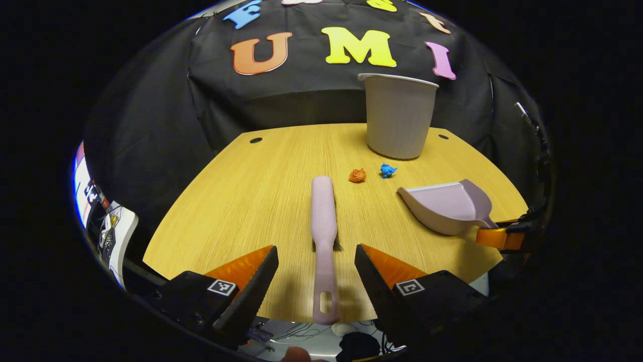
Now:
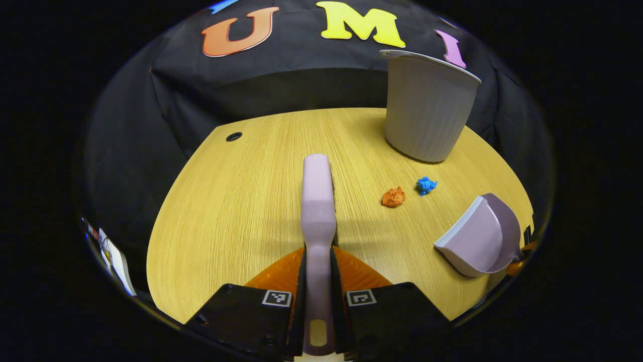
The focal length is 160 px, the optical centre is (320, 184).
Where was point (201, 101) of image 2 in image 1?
[231, 111]
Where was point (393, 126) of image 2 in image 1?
[371, 133]
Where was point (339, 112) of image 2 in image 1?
[338, 126]
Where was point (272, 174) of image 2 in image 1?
[279, 162]
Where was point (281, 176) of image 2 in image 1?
[285, 164]
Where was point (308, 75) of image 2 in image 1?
[315, 96]
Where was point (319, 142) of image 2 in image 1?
[316, 145]
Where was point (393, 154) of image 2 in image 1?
[370, 153]
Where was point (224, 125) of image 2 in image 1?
[247, 132]
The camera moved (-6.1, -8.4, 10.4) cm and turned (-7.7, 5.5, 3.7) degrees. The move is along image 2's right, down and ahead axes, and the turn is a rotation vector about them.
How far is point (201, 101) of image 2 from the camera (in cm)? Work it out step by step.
Match in image 1: (231, 111)
Lens distortion: too large to triangulate
Depth by eye ≈ 36.5 cm
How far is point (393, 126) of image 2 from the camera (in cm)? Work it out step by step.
Match in image 1: (371, 133)
Lens distortion: too large to triangulate
Depth by eye ≈ 27.5 cm
